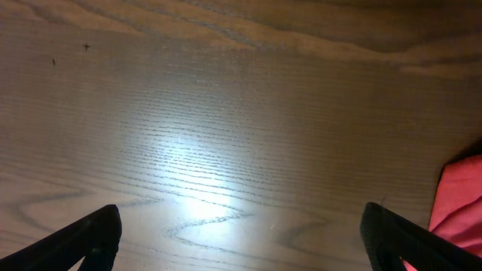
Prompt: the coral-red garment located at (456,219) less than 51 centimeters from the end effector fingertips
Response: yes

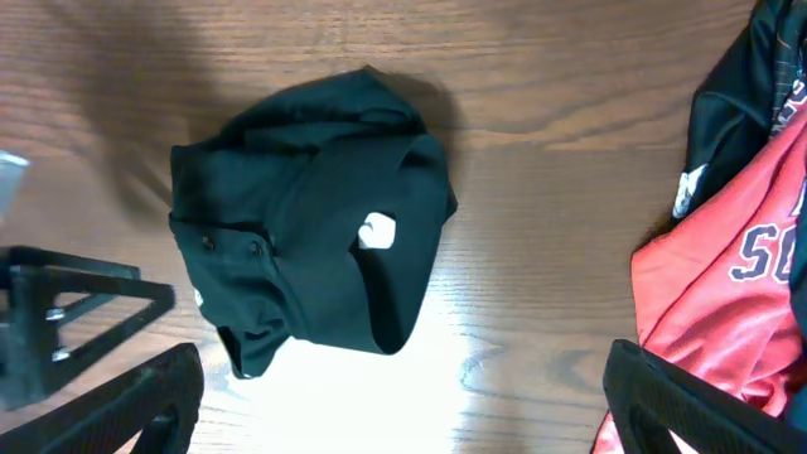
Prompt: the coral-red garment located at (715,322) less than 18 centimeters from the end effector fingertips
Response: no

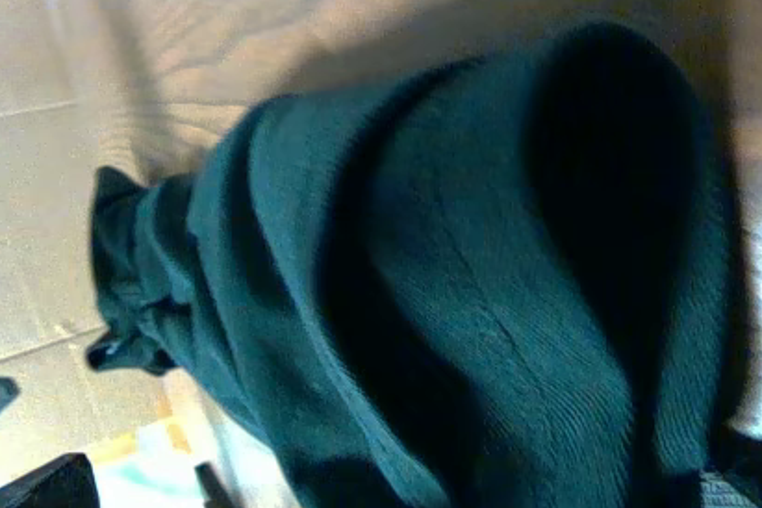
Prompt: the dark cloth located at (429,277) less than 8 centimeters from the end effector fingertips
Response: yes

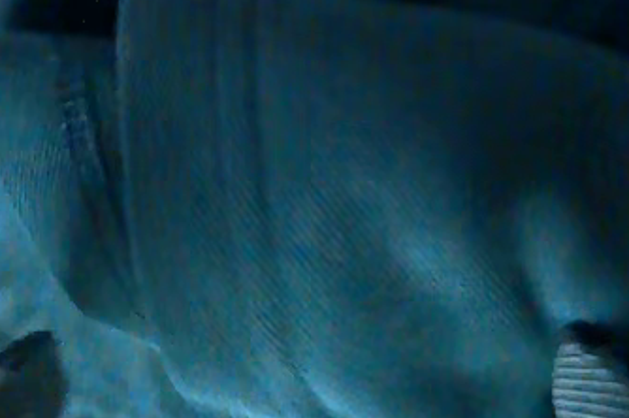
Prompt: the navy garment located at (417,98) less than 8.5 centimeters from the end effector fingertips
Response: yes

